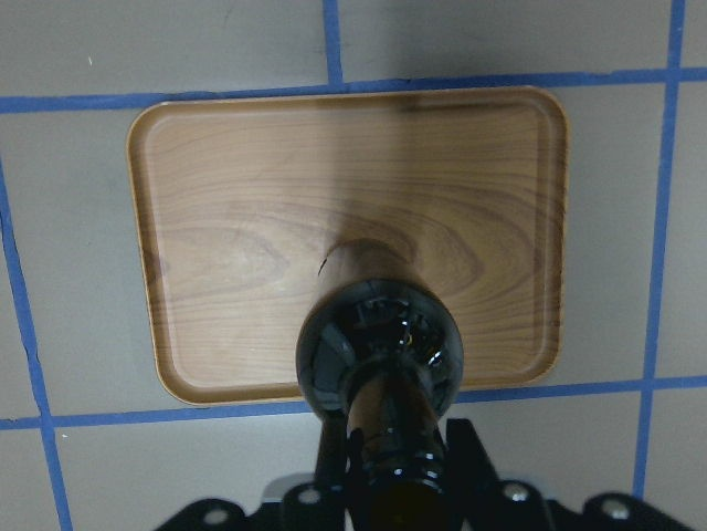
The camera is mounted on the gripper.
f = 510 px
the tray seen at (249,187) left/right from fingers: Left: 89 mm.
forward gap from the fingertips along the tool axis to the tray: 216 mm.
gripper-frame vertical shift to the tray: Up: 92 mm.
